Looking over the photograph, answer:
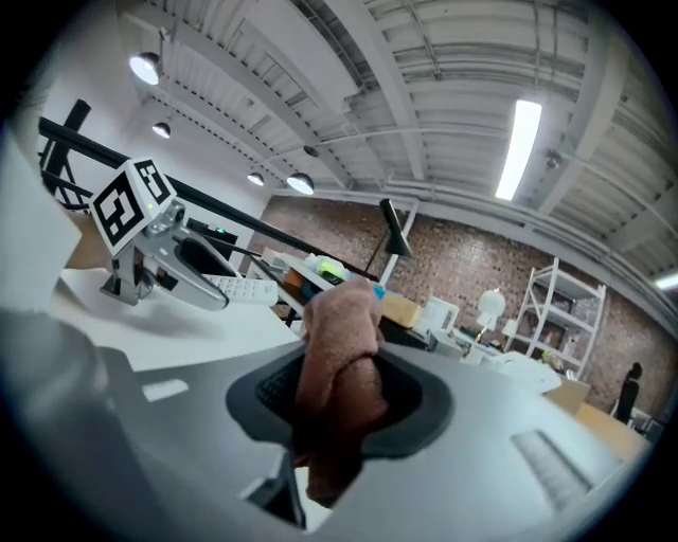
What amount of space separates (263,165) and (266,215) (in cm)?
188.7

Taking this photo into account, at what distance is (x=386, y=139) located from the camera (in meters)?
2.022

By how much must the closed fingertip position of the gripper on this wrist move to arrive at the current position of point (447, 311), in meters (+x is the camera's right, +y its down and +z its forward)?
(0.630, 0.225, 0.706)

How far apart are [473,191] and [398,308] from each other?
2.895m

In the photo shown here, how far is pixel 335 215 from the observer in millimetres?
3762

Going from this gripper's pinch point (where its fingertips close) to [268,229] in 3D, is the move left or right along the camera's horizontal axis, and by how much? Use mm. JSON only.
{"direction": "left", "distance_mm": 501}

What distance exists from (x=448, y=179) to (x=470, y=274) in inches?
62.48

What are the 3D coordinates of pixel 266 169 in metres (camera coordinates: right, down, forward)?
(-2.721, -3.458, 5.050)

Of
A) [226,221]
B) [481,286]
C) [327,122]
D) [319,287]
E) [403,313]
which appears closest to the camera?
[403,313]

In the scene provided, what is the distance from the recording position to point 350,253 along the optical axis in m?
3.253

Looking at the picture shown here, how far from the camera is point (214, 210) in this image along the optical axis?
0.743m

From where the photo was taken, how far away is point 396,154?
223.0cm

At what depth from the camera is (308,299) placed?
24.72 inches

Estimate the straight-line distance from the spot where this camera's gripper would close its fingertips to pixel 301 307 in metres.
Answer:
0.527

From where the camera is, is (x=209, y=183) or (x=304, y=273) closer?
(x=304, y=273)

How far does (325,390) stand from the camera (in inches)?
2.73

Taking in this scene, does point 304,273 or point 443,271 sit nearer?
point 304,273

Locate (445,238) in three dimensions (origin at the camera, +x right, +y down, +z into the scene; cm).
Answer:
(169.1, -41.3, 230.1)

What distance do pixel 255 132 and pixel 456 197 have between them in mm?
4652

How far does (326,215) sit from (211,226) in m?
4.480

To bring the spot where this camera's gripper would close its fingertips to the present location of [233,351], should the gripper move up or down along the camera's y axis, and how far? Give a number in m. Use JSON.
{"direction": "down", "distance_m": 0.070}

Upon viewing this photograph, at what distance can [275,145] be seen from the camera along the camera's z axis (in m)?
3.444

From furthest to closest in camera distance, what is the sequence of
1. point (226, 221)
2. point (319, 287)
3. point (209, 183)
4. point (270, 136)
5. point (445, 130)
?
1. point (226, 221)
2. point (209, 183)
3. point (270, 136)
4. point (445, 130)
5. point (319, 287)

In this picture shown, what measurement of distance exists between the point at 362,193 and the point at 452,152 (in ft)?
6.283

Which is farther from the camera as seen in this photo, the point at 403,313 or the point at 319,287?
the point at 319,287

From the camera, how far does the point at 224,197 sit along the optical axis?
449.5 centimetres

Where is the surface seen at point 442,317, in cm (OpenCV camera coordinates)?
(59.7, 31.2, 82.4)
